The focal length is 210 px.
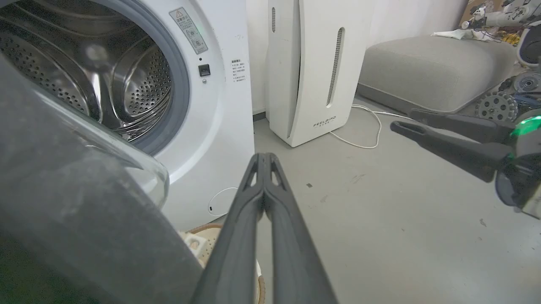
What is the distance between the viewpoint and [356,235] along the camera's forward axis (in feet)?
2.084

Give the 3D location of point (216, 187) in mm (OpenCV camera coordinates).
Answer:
(-148, 116, 590)

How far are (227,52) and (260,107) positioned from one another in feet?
2.492

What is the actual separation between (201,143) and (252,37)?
0.659 metres

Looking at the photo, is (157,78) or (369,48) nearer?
(157,78)

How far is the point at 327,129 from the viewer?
1.050 metres

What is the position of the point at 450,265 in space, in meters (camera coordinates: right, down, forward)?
(0.514, 0.333, 0.542)

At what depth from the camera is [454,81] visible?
88.0 centimetres

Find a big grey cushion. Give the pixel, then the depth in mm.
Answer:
(431, 63), 942 mm

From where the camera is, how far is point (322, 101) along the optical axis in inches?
35.18

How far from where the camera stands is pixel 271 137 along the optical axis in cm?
107.6

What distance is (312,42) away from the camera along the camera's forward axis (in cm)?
69.4

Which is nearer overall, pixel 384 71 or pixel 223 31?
pixel 223 31

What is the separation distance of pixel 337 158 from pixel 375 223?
0.329 meters

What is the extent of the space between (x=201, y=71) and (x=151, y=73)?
1.218 ft

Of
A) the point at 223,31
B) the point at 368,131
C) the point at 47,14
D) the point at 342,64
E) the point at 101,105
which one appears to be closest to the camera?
the point at 223,31

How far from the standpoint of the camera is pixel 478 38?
3.832ft

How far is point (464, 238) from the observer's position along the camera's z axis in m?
0.602
